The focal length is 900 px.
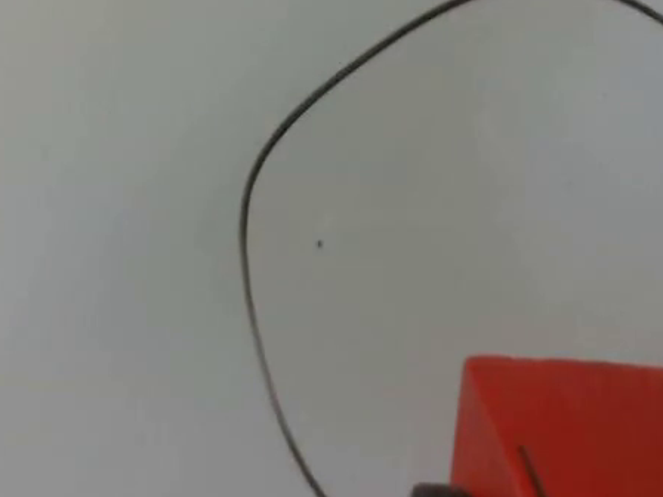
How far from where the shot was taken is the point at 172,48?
7.01 inches

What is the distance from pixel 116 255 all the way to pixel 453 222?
6.6cm

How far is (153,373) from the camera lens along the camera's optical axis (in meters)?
0.176

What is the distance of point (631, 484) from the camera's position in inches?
3.53

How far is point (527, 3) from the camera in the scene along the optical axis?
17.8cm

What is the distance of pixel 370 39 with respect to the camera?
17.8 centimetres

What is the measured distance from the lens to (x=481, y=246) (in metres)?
0.176

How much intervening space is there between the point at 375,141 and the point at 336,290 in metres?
0.030

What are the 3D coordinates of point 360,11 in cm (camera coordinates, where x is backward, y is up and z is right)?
(-17.8, 4.6, 0.5)

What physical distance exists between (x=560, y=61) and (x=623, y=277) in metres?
0.043

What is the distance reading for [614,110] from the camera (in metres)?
0.177

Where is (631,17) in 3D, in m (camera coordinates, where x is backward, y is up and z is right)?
(-0.177, 0.044, 0.057)

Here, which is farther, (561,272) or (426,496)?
(561,272)

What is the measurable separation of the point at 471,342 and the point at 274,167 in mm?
51

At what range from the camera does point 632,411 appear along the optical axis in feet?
0.346

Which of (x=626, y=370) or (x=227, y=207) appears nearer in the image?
(x=626, y=370)

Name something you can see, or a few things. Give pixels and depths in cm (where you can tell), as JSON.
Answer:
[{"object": "red cube", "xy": [631, 493], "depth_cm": 8.8}, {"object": "ring", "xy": [261, 176]}]
